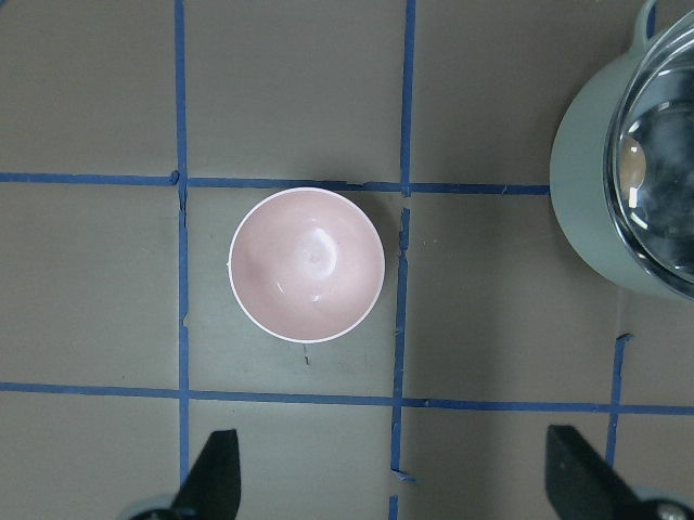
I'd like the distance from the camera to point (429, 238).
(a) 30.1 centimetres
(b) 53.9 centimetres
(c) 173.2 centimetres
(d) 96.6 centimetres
(b)

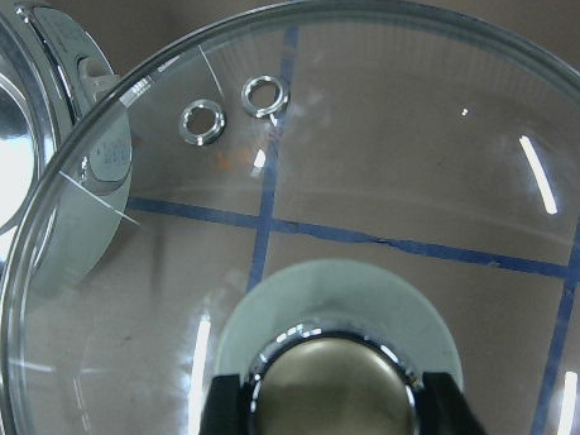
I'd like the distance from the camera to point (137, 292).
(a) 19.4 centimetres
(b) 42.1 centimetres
(b)

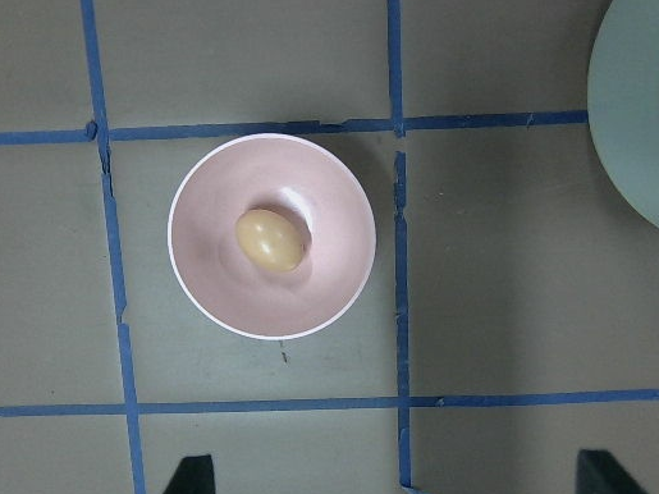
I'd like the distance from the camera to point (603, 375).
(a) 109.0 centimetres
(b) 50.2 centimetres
(b)

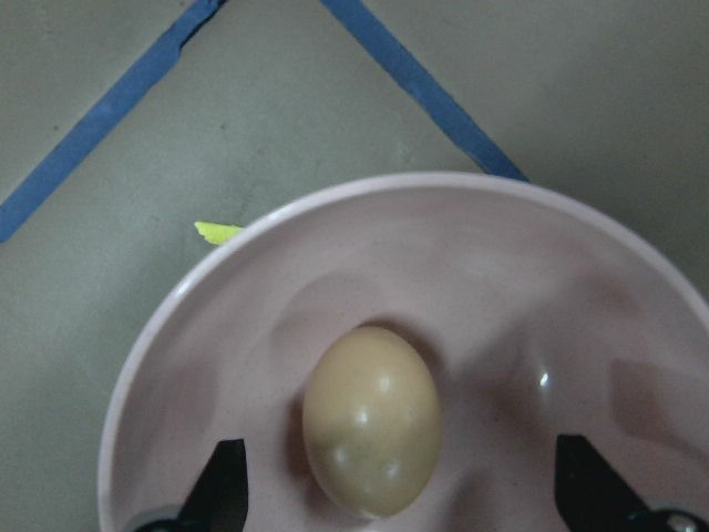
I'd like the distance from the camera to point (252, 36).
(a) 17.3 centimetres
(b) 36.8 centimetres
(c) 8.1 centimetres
(a)

